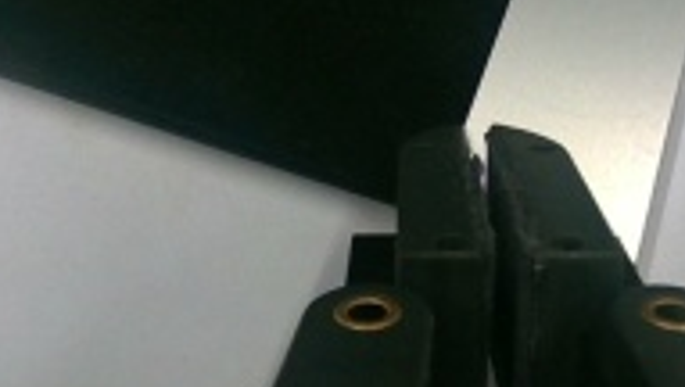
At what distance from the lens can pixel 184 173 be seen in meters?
0.12

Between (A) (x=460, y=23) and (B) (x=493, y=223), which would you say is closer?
(B) (x=493, y=223)

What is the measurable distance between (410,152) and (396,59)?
0.02 metres

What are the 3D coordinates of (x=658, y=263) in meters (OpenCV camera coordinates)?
(0.045, 0.010, 0.107)

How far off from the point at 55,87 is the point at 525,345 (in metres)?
0.08

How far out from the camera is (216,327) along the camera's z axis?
108 mm

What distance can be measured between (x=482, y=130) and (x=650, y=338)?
4.8 centimetres

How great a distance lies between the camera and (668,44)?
0.12 m

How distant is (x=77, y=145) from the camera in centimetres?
12.1

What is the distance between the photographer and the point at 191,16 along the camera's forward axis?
0.12 metres

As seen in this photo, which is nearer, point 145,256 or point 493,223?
point 493,223

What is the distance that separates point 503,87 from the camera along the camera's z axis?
0.377ft

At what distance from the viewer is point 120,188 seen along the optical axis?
0.385 feet

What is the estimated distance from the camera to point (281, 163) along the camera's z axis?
11.7 centimetres

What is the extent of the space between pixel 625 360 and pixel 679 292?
12mm

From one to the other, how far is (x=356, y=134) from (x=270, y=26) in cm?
2.3

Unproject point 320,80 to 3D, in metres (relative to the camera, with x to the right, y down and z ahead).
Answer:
(-0.003, -0.016, 0.114)

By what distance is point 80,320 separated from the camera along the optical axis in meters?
0.11

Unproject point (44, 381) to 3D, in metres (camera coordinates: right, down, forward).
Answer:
(-0.039, 0.025, 0.106)

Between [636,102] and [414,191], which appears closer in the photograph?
[414,191]

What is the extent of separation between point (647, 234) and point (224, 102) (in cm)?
6.5
